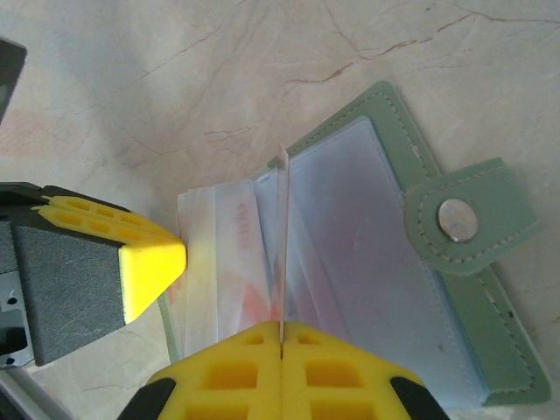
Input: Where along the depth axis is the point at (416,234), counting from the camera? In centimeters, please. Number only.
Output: 11.2
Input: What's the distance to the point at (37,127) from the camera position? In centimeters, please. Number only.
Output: 30.3
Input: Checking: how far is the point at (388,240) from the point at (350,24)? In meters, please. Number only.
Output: 0.081
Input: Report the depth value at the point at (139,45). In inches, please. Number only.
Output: 8.2
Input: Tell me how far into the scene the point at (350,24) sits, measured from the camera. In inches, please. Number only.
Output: 5.0
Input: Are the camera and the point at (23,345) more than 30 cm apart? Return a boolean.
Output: False
